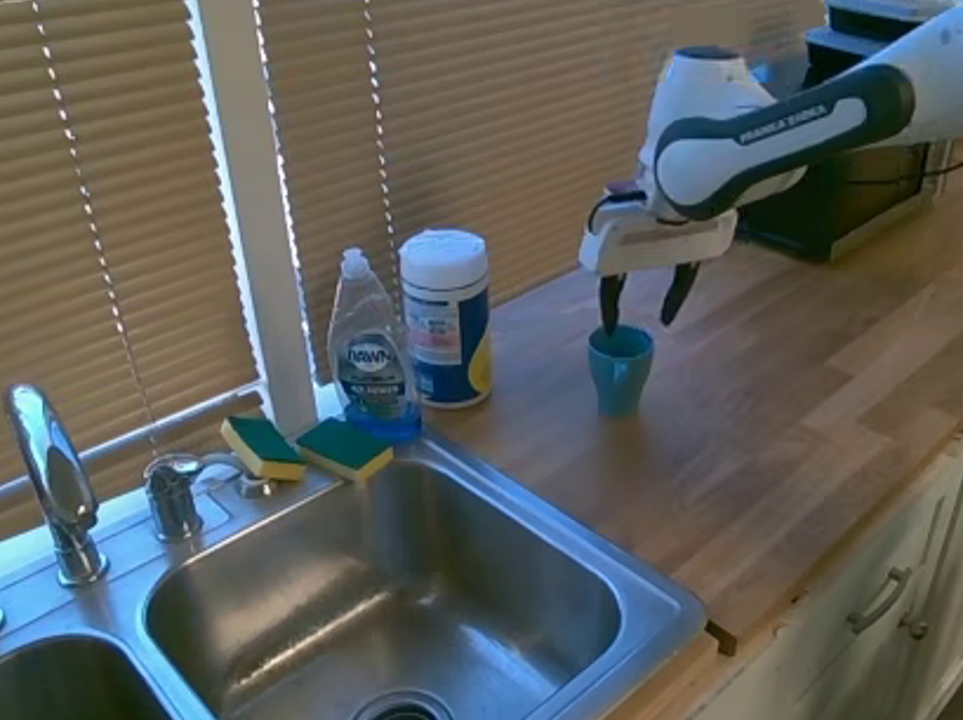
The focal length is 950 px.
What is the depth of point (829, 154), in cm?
80.7
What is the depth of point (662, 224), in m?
1.060
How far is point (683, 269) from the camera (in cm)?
113.9
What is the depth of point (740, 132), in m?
0.847
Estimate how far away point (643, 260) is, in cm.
108.6
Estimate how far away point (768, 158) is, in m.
0.839
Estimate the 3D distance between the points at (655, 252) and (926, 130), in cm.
36.4
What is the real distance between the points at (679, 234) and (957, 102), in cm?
38.1
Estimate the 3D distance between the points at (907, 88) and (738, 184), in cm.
16.4
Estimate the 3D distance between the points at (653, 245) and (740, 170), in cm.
23.1
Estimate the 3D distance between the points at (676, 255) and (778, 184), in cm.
18.8
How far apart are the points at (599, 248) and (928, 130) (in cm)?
37.0
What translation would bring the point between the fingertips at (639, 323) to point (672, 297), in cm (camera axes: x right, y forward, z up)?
4.0, -0.4, 3.2
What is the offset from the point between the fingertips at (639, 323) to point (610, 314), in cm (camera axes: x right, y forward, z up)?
-3.9, -4.7, 1.0
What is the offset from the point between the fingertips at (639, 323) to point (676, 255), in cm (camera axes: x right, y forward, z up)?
3.6, -6.6, 7.8
